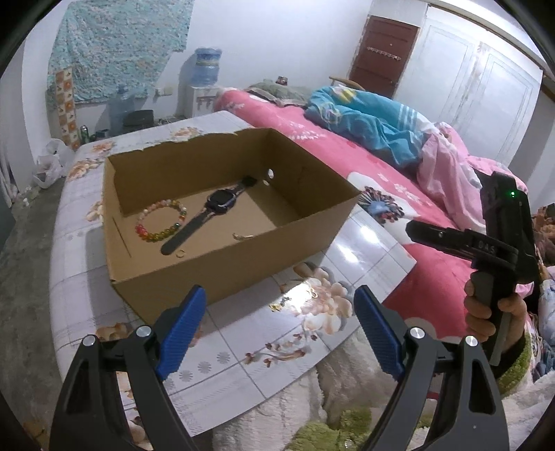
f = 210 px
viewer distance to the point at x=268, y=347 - 21.9 cm
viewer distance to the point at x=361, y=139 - 65.7 cm
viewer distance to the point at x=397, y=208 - 42.2 cm
